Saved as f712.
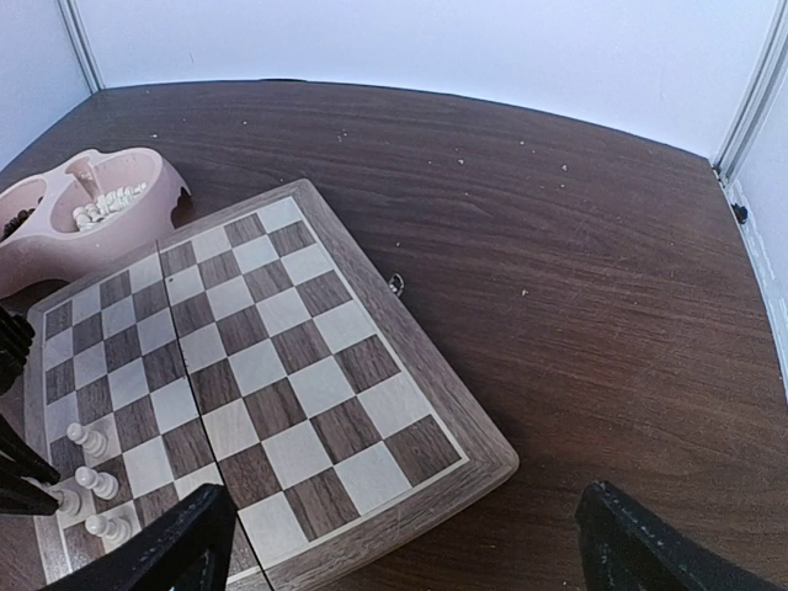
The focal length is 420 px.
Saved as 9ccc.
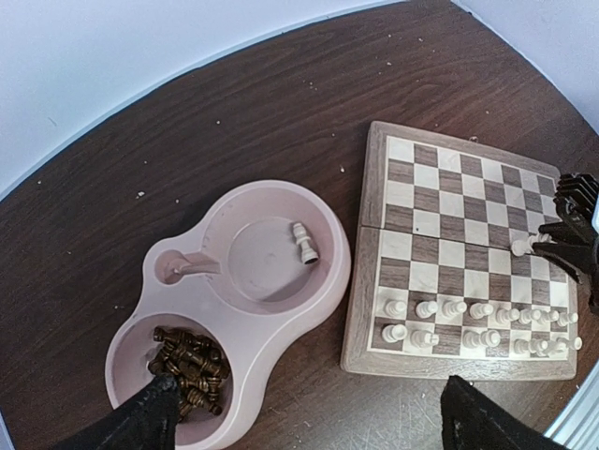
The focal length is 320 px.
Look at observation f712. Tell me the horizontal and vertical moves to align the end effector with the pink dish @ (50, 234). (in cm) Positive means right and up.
[-32.3, 2.0]
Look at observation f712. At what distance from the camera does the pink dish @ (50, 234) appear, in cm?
28.7
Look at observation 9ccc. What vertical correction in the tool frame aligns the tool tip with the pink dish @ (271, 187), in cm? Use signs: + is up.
0.2
